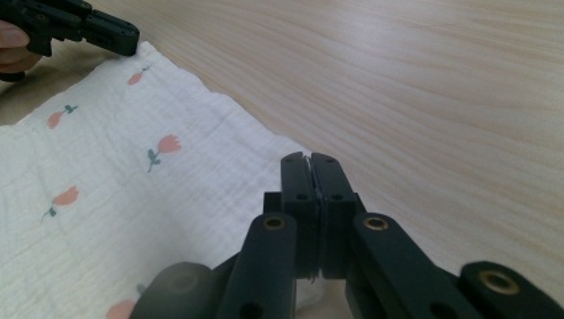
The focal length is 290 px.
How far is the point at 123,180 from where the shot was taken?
0.597 ft

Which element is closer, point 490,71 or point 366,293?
point 366,293

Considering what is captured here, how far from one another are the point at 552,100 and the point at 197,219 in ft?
0.611

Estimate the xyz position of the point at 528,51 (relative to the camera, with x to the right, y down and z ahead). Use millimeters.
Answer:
(137, -60, 159)

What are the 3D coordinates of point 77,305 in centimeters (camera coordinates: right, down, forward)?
(-10.1, 7.2, 14.2)

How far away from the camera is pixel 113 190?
0.179 metres

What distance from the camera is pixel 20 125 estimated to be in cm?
25.0

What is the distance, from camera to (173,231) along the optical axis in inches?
5.96

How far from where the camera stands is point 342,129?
6.35 inches

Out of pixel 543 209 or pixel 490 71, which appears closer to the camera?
pixel 543 209

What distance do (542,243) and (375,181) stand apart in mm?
65

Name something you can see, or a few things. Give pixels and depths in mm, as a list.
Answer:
- cloth (133, 185): 177 mm

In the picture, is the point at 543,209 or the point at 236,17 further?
the point at 236,17

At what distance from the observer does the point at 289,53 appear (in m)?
0.212

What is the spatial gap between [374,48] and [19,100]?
0.329m

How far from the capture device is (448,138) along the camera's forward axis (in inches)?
5.60

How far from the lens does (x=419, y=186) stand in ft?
0.435

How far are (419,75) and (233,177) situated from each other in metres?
0.124
